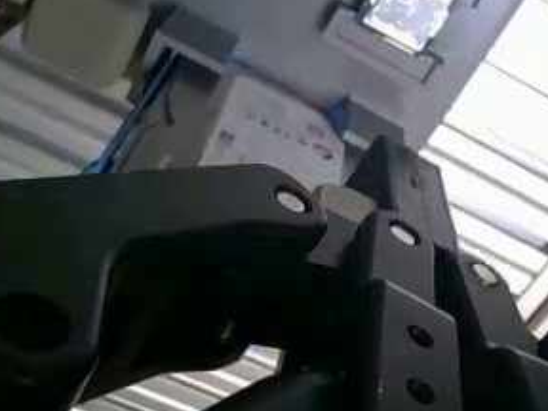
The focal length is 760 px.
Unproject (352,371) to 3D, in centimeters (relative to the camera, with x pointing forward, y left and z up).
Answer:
(8.5, -0.9, -1.9)

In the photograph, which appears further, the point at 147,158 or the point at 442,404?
the point at 147,158

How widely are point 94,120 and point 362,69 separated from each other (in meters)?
0.143

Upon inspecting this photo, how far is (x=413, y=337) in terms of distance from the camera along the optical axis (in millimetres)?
92

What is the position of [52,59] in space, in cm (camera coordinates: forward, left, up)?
(23.0, 6.4, 4.3)

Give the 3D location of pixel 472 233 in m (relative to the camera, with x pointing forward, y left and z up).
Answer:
(0.413, -0.112, -0.016)

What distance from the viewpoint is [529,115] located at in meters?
0.372

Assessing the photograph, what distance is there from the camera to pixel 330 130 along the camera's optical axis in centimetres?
35.6

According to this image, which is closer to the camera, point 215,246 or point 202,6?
point 215,246

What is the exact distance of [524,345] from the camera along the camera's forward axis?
0.107 metres

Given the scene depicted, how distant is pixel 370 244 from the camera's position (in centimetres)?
11.1

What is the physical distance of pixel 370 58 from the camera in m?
0.348

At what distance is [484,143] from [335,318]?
302mm

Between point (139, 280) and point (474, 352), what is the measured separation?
46mm

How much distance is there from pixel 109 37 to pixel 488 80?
208 millimetres

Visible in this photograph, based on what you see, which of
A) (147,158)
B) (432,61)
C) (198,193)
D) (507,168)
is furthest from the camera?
(507,168)

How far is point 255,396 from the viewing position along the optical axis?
82 mm

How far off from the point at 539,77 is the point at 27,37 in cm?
24.3

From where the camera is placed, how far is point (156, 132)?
0.291m

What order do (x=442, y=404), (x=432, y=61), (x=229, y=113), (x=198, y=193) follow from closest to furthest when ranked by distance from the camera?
(x=442, y=404)
(x=198, y=193)
(x=229, y=113)
(x=432, y=61)

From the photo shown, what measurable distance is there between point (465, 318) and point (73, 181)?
58mm

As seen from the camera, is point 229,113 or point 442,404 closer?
point 442,404

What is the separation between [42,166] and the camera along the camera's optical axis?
422 millimetres
